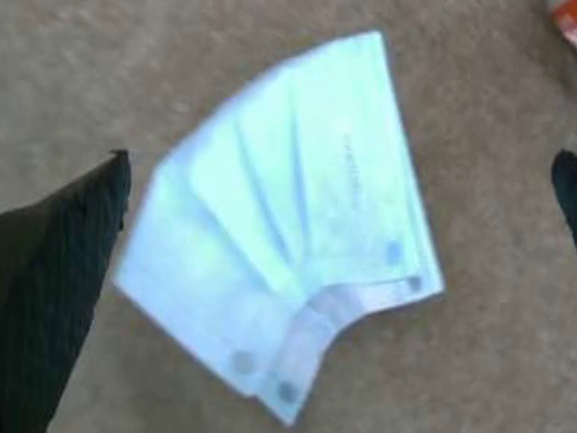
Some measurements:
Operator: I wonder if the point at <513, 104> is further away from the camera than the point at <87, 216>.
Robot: Yep.
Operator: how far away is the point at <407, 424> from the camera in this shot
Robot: Depth: 24.4 centimeters.
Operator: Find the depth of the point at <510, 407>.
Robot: Its depth is about 24.0 centimeters.
